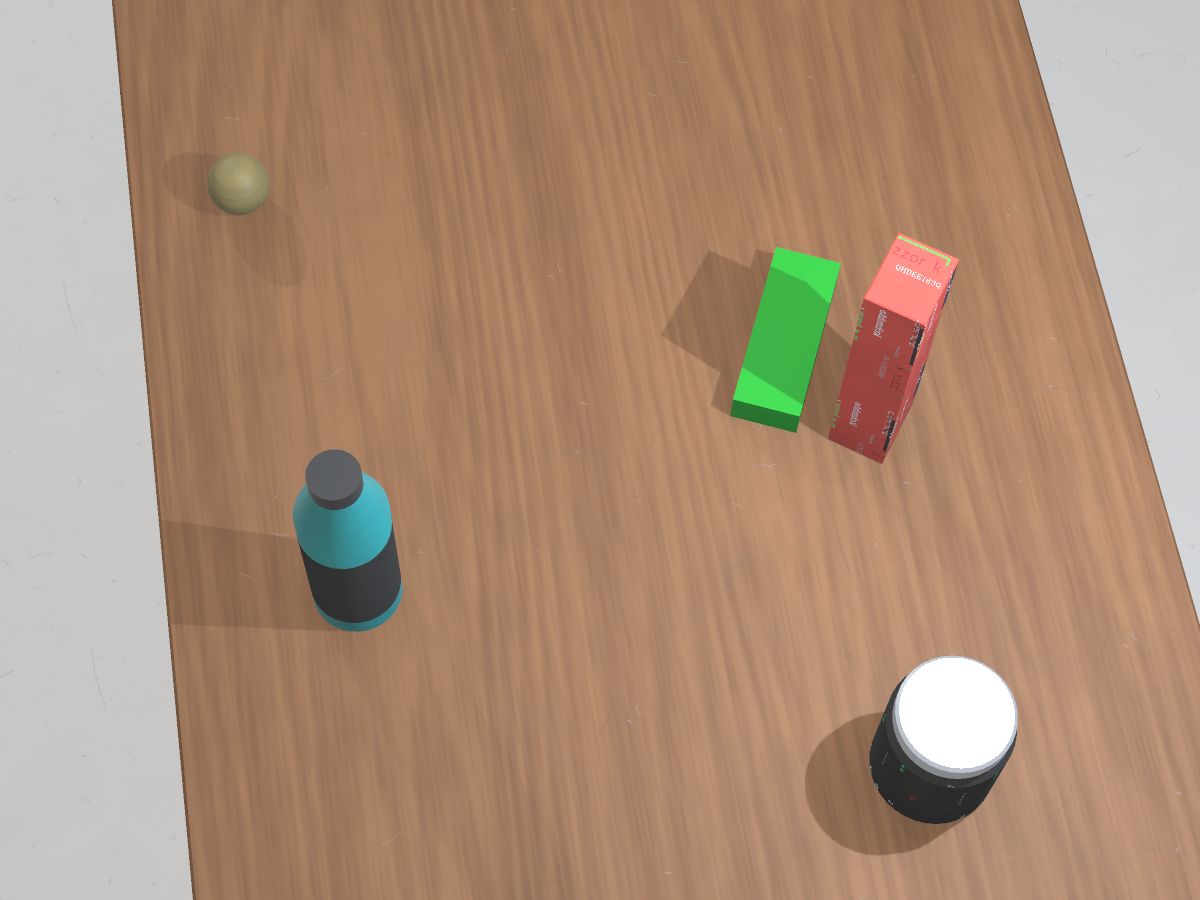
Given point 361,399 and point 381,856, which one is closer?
point 381,856

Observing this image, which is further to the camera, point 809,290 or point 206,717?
point 809,290

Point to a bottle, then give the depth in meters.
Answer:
(347, 543), 1.259 meters

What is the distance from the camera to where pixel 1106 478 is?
4.666 ft

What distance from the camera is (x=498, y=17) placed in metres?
1.558

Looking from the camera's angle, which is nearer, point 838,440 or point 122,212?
point 838,440

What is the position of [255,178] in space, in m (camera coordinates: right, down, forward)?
(-0.218, -0.172, 1.461)

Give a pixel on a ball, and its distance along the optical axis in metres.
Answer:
(238, 183), 1.457 metres

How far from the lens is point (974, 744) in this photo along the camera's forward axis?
4.089 feet

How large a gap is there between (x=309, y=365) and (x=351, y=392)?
3.3 cm

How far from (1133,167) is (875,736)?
1.148 meters

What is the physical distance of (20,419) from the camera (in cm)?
216.7

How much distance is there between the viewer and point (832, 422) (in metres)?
1.407

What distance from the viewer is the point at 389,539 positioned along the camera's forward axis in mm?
1291

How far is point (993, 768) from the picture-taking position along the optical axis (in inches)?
49.56

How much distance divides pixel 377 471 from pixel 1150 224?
1.125m

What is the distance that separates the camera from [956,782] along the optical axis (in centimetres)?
125.6

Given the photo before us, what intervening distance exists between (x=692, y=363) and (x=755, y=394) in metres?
0.055

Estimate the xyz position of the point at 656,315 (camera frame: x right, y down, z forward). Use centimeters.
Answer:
(3.6, -8.5, 146.4)
